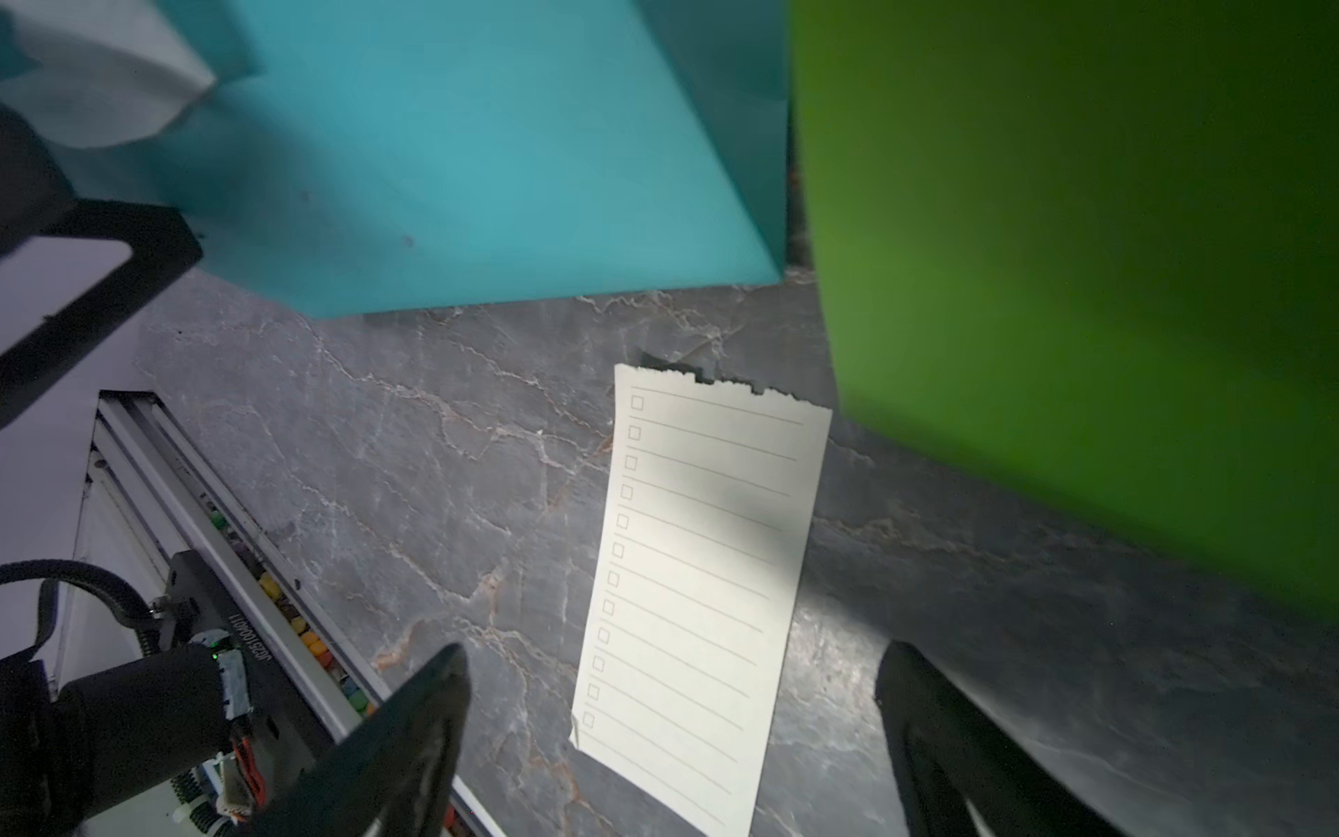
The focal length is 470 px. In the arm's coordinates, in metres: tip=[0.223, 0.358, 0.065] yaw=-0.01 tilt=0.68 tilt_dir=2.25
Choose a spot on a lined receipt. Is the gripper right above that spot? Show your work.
Lined receipt: pixel (718, 451)
Going straight down, the gripper lands at: (757, 593)
Gap right in the picture ≈ -0.011 m
Gap up in the picture ≈ 0.040 m
Picture right, in the arm's axes = (cos(yaw), sin(yaw)) = (cos(-0.01), sin(-0.01)) = (1.000, -0.010)
Picture up, in the arm's axes = (-sin(yaw), cos(yaw)) = (0.010, 1.000)
Move = gap right × picture right + gap up × picture up = -0.011 × (1.000, -0.010) + 0.040 × (0.010, 1.000) = (-0.011, 0.040) m
Goal = tip + move = (0.223, 0.358) + (-0.011, 0.040) = (0.212, 0.398) m
Distance to move = √((-0.011)² + 0.040²) = 0.041 m
Lined up (within 0.02 m)? 0.041 ≥ 0.02, so no
